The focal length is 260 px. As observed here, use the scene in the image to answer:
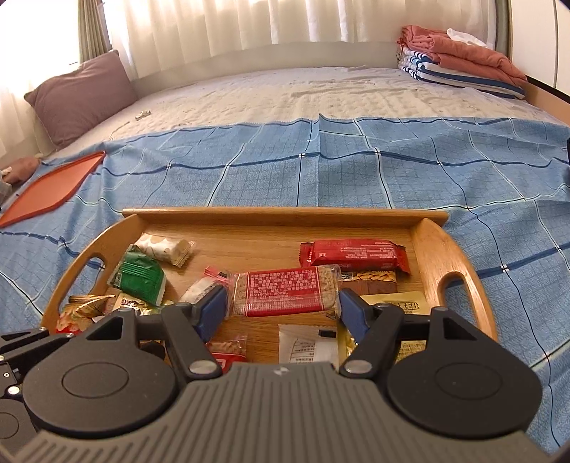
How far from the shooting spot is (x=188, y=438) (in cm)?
3.4

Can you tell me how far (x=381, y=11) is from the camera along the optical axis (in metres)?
0.92

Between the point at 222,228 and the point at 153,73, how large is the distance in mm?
1493

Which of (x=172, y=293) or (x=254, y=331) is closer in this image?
(x=254, y=331)

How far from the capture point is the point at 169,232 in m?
0.28

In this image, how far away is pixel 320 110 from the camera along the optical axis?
58.5 centimetres

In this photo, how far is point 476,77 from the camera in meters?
0.71

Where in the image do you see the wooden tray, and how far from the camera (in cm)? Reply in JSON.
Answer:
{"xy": [452, 246], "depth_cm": 18.6}

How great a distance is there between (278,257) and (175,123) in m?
0.61

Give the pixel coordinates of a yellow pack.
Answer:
(399,303)

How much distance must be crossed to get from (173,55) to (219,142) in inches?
45.91

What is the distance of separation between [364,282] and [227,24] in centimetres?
141.7

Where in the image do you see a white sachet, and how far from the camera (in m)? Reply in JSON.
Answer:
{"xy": [308, 347], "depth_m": 0.146}

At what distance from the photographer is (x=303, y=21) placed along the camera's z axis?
1.01 m

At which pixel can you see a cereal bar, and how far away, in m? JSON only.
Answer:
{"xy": [285, 292], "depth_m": 0.143}

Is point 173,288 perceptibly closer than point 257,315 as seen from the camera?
No

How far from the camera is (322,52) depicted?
1.12 meters

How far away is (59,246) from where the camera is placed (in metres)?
0.27

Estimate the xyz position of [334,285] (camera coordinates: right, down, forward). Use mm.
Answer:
(29, 33, 145)

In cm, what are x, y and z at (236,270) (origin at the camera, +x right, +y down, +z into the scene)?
(-3.9, 3.8, 22.7)

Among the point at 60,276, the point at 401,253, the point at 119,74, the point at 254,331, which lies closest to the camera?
the point at 254,331
